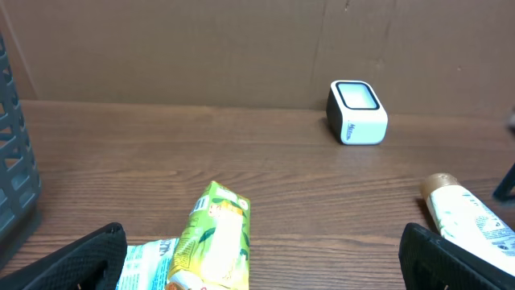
Is the small white box-shaped scanner's width under 3 in? (Y/N)
=> N
nearer the camera? the white tube or the green packet
=> Should be the green packet.
Find the distance between the white tube at 469,225 and the small white box-shaped scanner at 355,109.
=> It comes to 10.1 in.
